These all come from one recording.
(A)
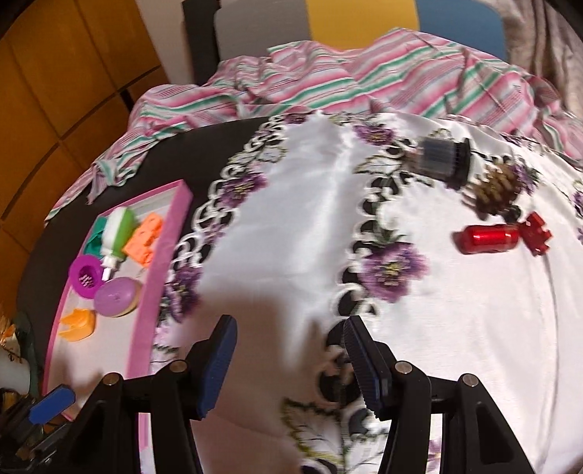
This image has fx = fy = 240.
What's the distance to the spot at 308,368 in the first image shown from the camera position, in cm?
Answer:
15.0 cm.
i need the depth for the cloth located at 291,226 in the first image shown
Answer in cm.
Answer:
22.6 cm.
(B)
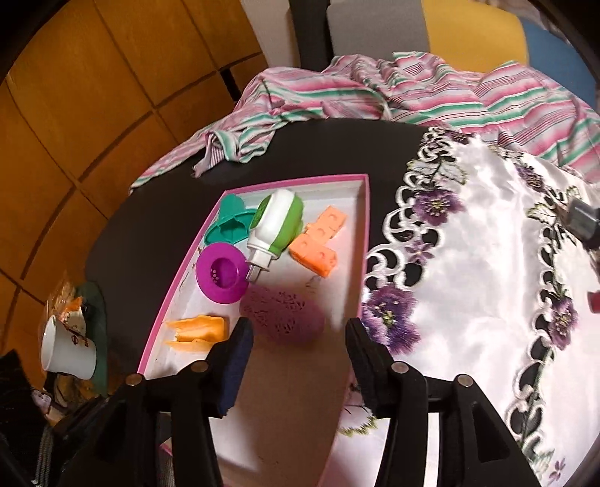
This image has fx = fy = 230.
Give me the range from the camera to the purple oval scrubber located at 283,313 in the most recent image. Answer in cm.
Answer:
15.7 cm.
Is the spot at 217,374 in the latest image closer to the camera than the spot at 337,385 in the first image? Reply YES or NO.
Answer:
YES.
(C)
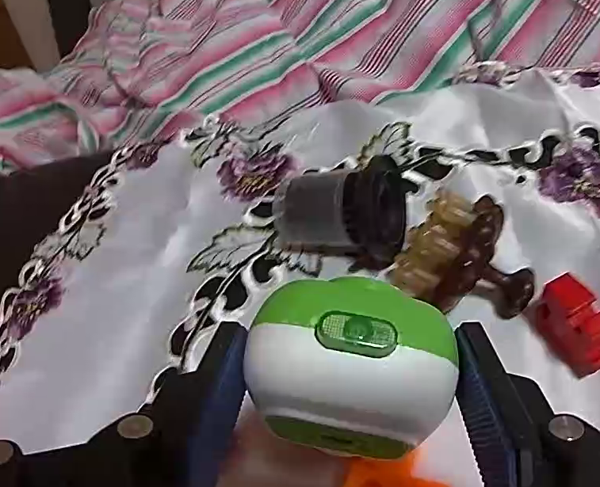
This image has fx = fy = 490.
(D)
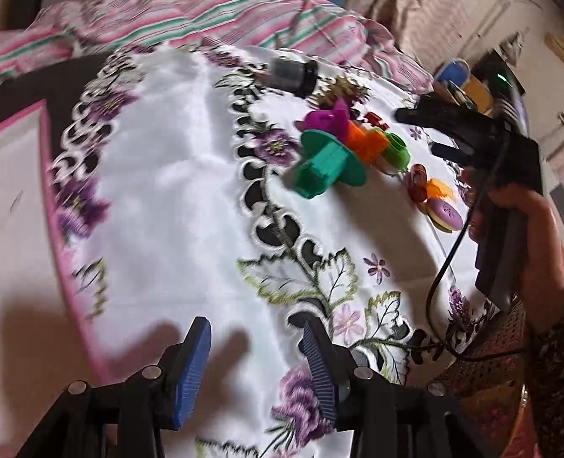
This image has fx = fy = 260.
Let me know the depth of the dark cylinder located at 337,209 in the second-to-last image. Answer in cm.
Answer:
25.3 cm.
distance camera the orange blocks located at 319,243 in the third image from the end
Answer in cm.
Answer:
19.9 cm.
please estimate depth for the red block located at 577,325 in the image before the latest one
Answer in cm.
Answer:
18.4 cm.
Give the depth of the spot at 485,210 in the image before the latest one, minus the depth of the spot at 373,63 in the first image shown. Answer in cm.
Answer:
-27.2 cm.
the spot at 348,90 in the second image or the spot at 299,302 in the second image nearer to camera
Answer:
The spot at 299,302 in the second image.
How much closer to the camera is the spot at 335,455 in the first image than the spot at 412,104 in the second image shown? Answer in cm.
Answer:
28.8 cm.
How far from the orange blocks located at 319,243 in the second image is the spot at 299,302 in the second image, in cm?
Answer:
6.1 cm.
